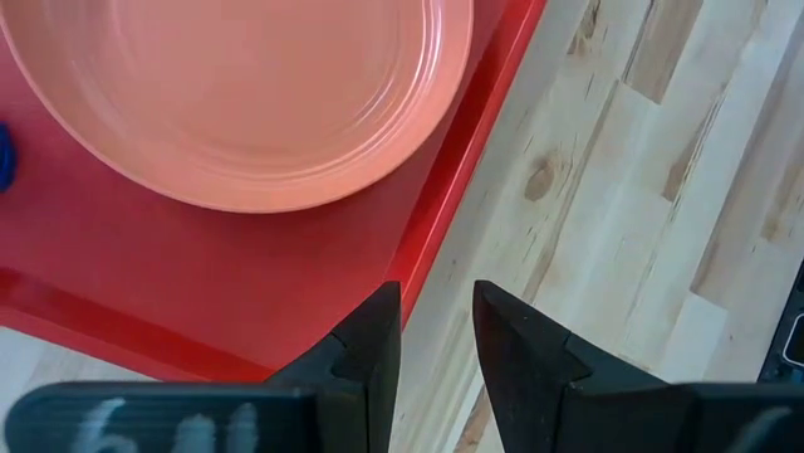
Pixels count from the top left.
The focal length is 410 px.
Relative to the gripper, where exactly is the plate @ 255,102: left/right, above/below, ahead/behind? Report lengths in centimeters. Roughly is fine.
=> left: 11 cm, up: 4 cm and forward: 17 cm
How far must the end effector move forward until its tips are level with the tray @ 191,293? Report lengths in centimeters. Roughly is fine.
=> 12 cm
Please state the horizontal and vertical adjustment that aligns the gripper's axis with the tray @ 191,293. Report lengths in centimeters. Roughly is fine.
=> left: 14 cm and down: 7 cm
